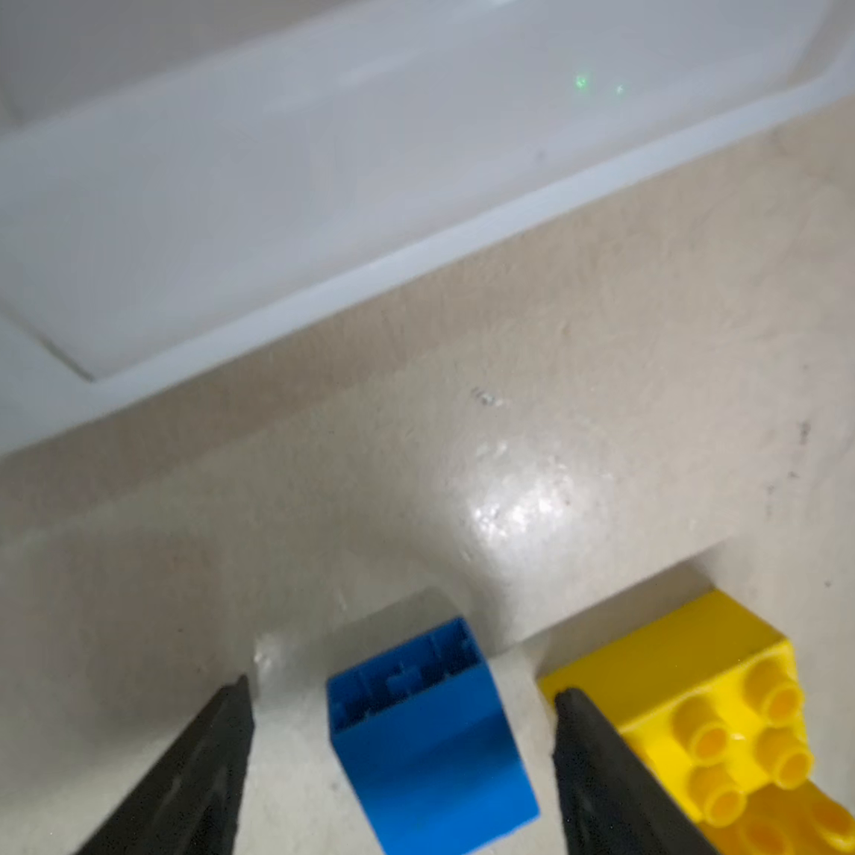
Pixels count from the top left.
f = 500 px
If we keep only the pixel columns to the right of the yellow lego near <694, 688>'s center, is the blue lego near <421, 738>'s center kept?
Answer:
No.
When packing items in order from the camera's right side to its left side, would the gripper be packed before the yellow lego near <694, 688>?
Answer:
No.
